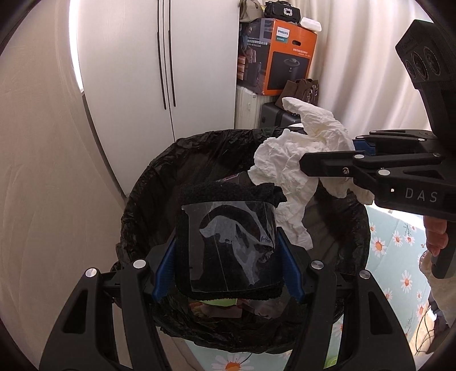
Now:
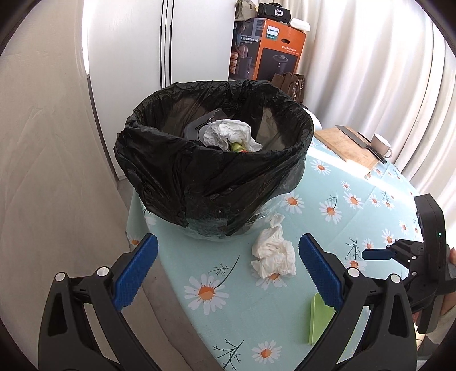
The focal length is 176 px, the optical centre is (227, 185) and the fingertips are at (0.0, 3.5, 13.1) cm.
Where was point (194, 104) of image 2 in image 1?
[207, 162]
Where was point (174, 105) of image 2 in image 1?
[179, 171]
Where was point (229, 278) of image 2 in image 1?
[253, 354]
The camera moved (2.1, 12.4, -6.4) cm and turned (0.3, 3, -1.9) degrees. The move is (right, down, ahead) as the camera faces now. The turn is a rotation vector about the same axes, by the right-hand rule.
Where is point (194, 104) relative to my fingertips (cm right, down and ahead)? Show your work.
Match in image 1: (207, 162)
Lens distortion: too large to triangulate
Depth by eye ≈ 30.2 cm
Right of the camera ≈ -6.2 cm
Down from the camera ≈ -15.4 cm
Offset = (right, down, depth) − fingertips = (-6.2, -15.4, 30.2) − (0.0, 3.5, 13.1) = (-6.2, -18.9, 17.1) cm
Between the fingers? no
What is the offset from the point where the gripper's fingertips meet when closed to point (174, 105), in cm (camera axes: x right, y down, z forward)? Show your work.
Match in image 1: (179, 171)
Lens distortion: too large to triangulate
Depth by eye ≈ 27.5 cm
Right of the camera ≈ -9.2 cm
Down from the camera ≈ -14.1 cm
Offset = (right, down, depth) − fingertips = (-9.2, -14.1, 27.5) − (0.0, 3.5, 13.1) = (-9.2, -17.6, 14.4) cm
Between the fingers? no
